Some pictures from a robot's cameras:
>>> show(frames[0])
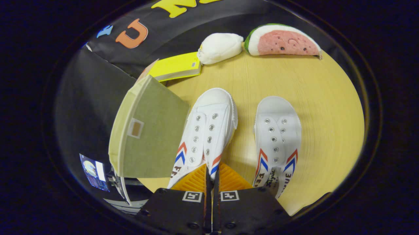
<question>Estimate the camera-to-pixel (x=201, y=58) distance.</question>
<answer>~31.1 centimetres.</answer>
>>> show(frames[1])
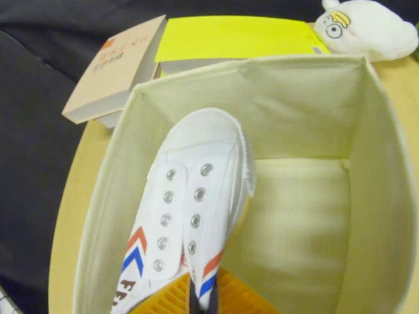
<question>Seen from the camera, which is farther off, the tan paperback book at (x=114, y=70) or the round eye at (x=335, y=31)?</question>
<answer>The tan paperback book.</answer>
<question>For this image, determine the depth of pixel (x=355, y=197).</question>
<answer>~19.5 centimetres.</answer>
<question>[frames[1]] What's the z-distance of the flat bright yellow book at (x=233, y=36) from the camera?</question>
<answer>~31.0 centimetres.</answer>
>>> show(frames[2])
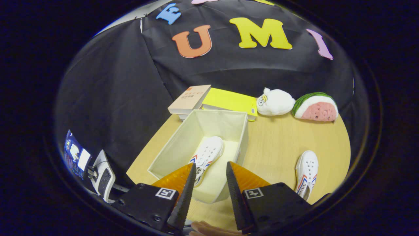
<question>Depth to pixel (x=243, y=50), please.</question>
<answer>~51.0 centimetres.</answer>
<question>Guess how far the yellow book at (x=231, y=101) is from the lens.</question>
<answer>~49.6 centimetres.</answer>
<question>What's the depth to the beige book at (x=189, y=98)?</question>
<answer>~54.3 centimetres.</answer>
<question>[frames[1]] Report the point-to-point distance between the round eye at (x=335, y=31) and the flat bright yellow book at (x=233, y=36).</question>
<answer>~16.4 centimetres.</answer>
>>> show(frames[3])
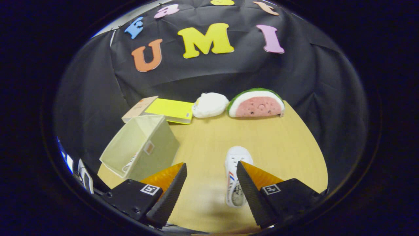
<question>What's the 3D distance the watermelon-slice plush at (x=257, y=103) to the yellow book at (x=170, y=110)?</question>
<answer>~44.0 centimetres.</answer>
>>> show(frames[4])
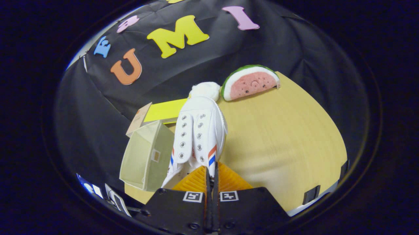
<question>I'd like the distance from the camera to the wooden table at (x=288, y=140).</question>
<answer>~28.6 centimetres.</answer>
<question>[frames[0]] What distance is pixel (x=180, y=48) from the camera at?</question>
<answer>~51.4 centimetres.</answer>
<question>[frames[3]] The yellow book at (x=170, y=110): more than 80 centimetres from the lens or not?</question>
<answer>Nope.</answer>
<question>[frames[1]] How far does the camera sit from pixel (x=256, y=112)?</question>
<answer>~20.1 centimetres.</answer>
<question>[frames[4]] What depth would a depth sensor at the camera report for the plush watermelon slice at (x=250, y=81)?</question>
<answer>~41.8 centimetres.</answer>
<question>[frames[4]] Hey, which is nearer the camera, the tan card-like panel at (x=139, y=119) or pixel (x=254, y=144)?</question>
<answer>Pixel (x=254, y=144).</answer>
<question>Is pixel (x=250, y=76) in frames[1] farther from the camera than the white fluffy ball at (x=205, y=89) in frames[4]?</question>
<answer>Nope.</answer>
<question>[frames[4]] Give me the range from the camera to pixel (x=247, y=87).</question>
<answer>~43.8 centimetres.</answer>
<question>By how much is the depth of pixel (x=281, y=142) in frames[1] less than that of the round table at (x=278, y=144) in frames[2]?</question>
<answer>10.6 centimetres.</answer>
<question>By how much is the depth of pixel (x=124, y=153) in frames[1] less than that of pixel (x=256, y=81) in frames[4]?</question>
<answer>24.3 centimetres.</answer>
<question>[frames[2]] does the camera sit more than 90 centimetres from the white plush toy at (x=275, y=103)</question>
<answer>Nope.</answer>
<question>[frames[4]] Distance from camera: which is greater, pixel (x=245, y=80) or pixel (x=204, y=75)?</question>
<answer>Pixel (x=204, y=75).</answer>
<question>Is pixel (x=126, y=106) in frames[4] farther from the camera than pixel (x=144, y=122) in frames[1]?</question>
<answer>Yep.</answer>
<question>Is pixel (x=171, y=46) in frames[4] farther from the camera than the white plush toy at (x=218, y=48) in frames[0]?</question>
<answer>Yep.</answer>
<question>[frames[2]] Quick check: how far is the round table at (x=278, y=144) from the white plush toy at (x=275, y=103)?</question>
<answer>~19.9 centimetres.</answer>
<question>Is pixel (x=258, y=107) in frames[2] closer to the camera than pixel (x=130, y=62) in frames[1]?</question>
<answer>Nope.</answer>
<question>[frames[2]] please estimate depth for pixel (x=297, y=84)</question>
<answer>~51.8 centimetres.</answer>
